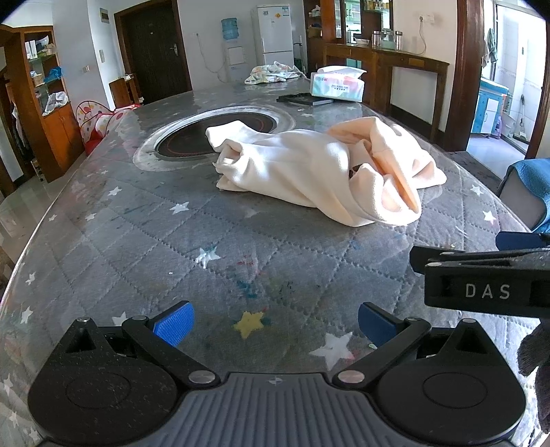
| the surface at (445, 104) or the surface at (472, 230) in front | the surface at (472, 230) |
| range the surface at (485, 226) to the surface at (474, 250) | 5.3 centimeters |
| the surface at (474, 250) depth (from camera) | 19.3 centimeters |
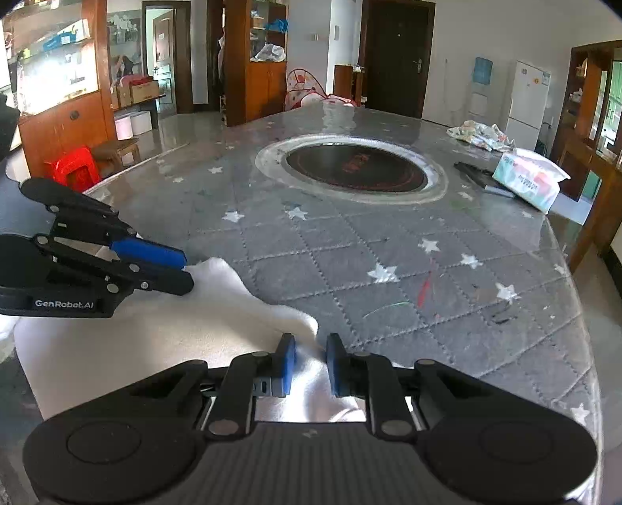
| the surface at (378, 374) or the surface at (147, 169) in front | the surface at (378, 374) |
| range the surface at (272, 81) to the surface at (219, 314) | 380.5 centimeters |
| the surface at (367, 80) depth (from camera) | 386.4 centimeters |
